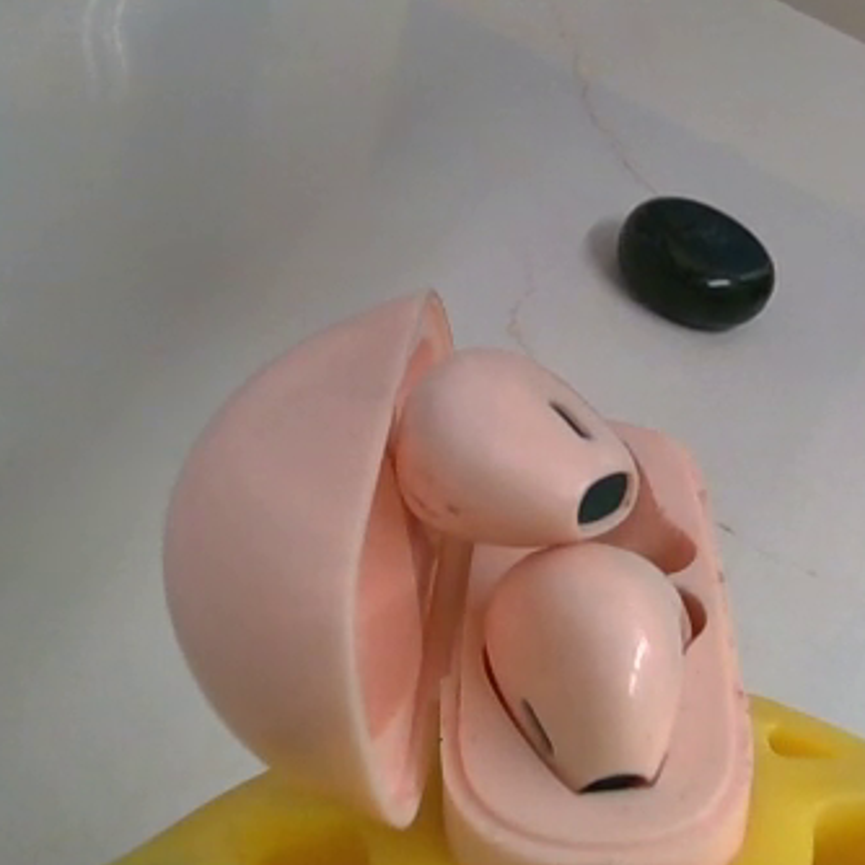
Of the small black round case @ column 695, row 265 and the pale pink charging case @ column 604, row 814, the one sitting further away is the small black round case.
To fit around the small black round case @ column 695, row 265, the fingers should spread 49 mm.
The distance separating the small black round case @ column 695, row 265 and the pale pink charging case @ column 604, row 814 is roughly 243 mm.
